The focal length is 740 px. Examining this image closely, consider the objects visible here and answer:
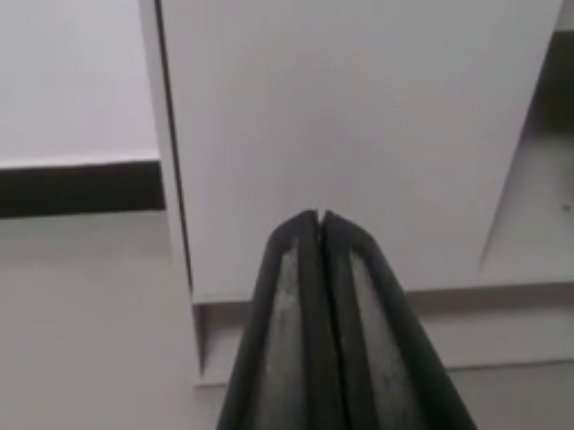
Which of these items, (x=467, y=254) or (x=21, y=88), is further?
(x=21, y=88)

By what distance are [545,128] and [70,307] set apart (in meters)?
0.572

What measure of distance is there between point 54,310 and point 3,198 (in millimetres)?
164

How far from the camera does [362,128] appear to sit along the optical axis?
1.791 ft

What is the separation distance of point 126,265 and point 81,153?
14.3 cm

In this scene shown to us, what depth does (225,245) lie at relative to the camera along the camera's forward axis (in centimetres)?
60.8

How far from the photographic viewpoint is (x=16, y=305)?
2.673 feet

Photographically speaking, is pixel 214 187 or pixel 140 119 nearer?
pixel 214 187

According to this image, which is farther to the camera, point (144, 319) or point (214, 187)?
point (144, 319)

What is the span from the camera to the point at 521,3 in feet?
1.622

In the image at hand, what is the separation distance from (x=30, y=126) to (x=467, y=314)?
0.538m

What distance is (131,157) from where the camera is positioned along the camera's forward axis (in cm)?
87.5

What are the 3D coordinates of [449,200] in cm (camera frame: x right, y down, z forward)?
(13.2, -1.1, 60.9)

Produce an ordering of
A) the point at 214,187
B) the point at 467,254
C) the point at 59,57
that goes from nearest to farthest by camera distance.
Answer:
1. the point at 214,187
2. the point at 467,254
3. the point at 59,57

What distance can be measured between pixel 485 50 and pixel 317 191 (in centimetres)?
16.1

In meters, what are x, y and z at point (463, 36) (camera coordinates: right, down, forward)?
(0.117, -0.119, 0.505)

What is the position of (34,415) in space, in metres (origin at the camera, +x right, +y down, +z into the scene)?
(-0.260, 0.206, 0.727)

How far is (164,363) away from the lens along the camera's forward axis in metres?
0.774

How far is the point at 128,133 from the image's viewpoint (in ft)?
2.805

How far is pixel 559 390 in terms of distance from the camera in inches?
30.92

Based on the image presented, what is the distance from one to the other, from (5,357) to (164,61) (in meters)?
0.445

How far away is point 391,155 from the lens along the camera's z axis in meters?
0.567

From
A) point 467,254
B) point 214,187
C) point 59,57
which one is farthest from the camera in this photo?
point 59,57
